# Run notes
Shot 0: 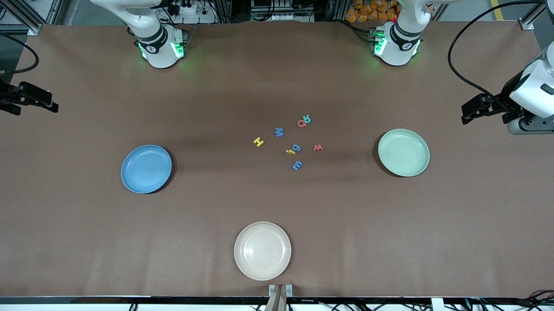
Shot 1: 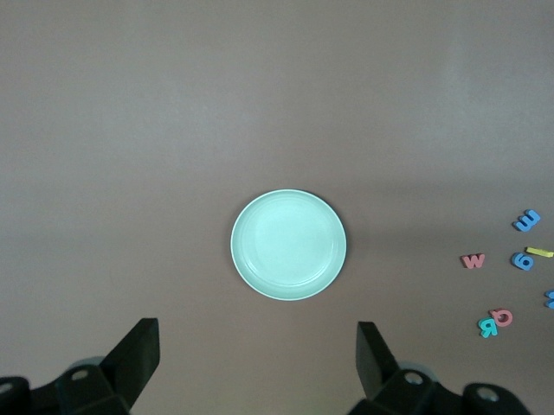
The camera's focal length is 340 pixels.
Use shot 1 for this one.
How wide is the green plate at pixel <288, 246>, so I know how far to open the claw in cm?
20.1
